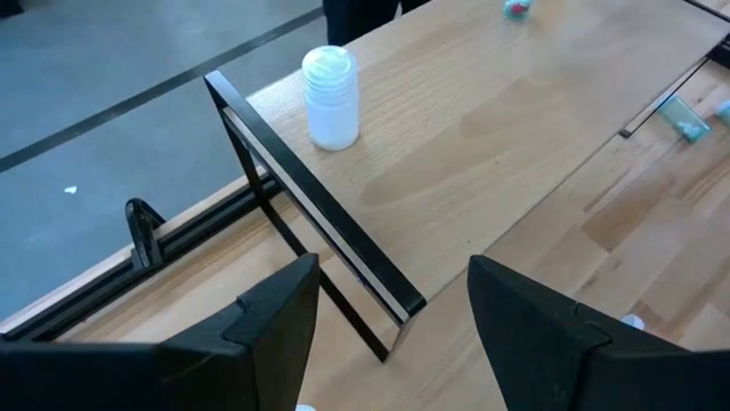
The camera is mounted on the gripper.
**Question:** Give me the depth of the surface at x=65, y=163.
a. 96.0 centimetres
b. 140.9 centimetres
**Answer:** b

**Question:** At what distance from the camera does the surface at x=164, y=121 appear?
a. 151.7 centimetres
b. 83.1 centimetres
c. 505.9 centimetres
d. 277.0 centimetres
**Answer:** a

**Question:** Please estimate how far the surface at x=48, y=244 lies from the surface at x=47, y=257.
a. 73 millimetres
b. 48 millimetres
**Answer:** b

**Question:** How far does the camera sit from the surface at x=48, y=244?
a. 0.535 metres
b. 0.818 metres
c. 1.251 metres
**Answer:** c

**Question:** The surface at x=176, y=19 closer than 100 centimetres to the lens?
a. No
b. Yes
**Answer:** a

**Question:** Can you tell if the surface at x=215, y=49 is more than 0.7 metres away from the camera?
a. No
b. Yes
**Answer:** b

